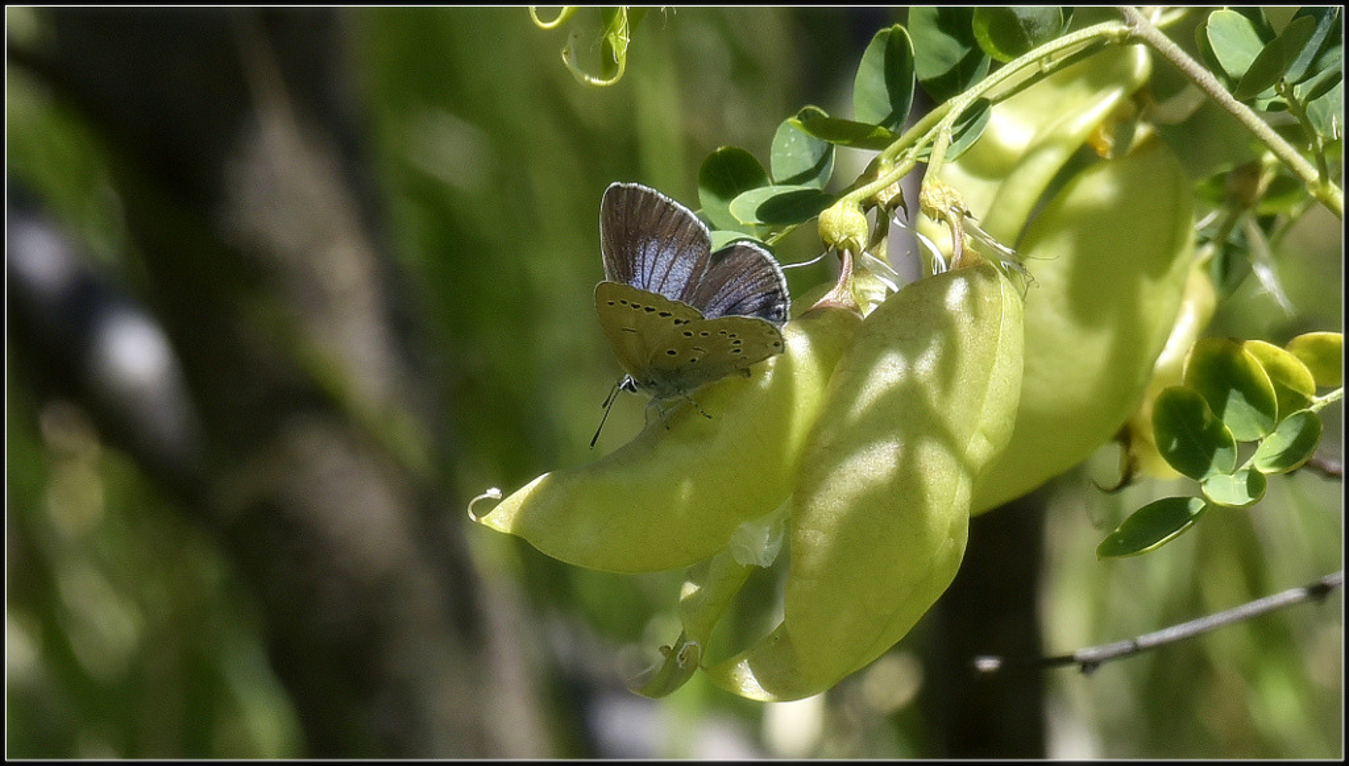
More than 7 cm wide: is that true of the butterfly? No
wondering how long the green seed pod at (891, 477) is
I need it in centimetres. A rough figure will do. 5 cm
What depth does the camera see the green leaf at (1153, 526) at? I need it in centimetres. A rough figure will do. 22 cm
Give me the range from the camera to the green seed pod at (891, 477). I need it in centimetres. A rough figure will do. 21 cm
